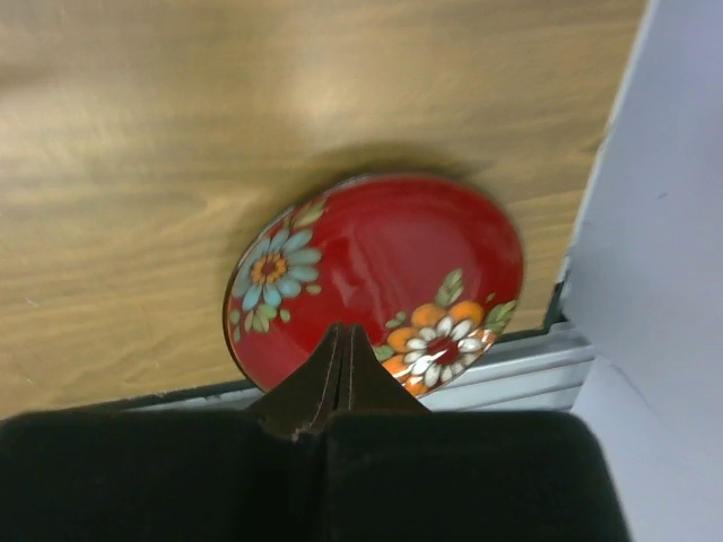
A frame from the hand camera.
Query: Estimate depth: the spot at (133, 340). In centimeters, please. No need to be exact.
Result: 23
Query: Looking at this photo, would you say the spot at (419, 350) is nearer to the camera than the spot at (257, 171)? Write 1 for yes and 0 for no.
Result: 0
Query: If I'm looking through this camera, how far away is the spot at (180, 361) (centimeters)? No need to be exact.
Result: 24
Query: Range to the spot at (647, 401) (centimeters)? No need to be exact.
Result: 28
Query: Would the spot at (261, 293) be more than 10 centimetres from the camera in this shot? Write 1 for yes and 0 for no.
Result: 1
